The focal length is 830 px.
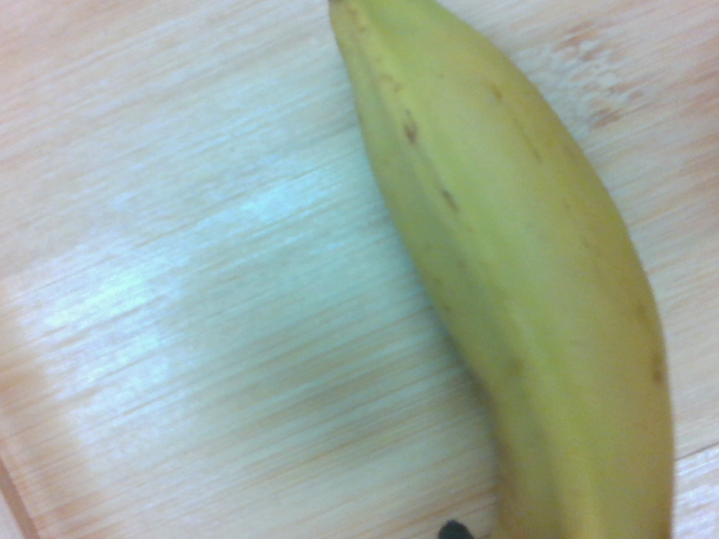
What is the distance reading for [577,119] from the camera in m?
0.173

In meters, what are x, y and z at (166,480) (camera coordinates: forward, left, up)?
(0.181, 0.041, -0.045)

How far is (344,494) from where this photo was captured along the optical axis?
0.181 meters

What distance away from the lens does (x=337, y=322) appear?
0.581ft

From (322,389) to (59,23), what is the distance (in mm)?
94

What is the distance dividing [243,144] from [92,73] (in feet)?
0.112

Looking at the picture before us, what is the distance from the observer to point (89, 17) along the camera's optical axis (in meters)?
0.172

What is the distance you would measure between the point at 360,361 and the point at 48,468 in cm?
7.0

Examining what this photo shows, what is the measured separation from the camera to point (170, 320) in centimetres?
17.8

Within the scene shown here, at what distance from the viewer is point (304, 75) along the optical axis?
0.566ft

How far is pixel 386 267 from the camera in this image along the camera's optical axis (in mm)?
176

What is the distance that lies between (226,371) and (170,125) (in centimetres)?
5.3

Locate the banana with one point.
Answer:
[508, 264]

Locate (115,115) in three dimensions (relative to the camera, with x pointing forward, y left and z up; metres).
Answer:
(0.174, 0.051, 0.032)

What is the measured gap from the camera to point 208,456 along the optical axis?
0.180 meters
